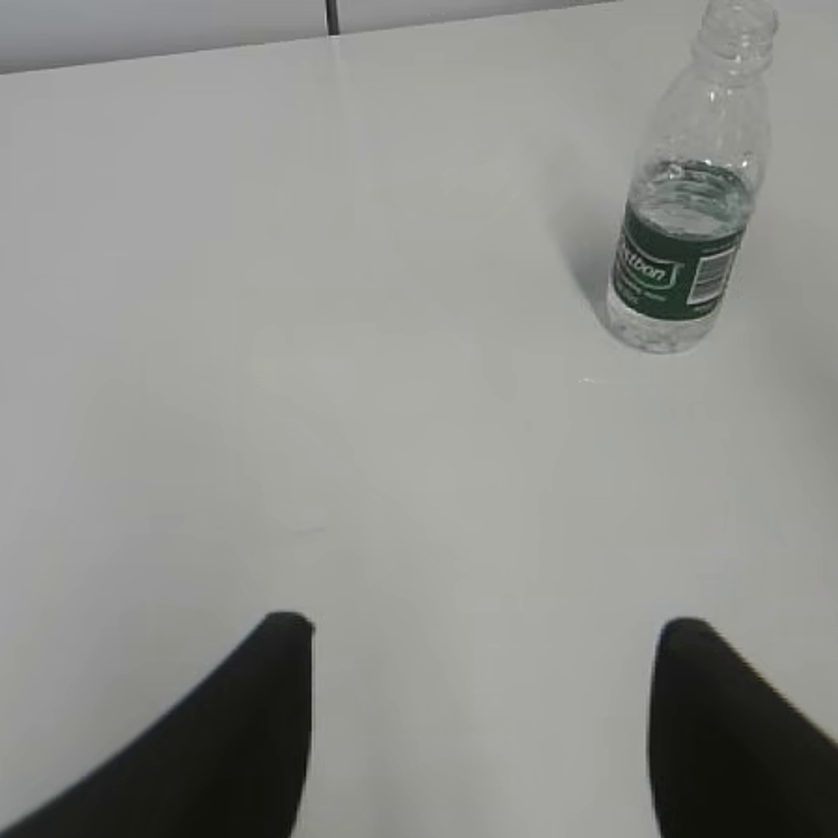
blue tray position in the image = not visible
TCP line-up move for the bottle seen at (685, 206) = 3.4 inches to the right, then 0.8 inches up
